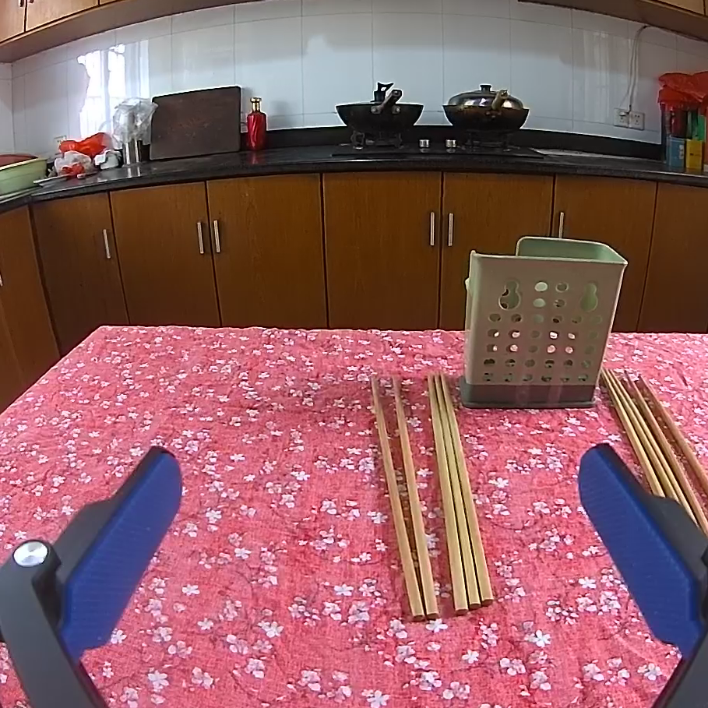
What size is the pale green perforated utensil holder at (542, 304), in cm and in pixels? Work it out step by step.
Actual size ~ 15.6 cm
Edges: (538, 407), (548, 237)
Size in pixels = sqrt((548 - 538)**2 + (407 - 237)**2) = 170 px
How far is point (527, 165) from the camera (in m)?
1.431
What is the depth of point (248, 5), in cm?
167.1
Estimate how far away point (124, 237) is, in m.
1.477
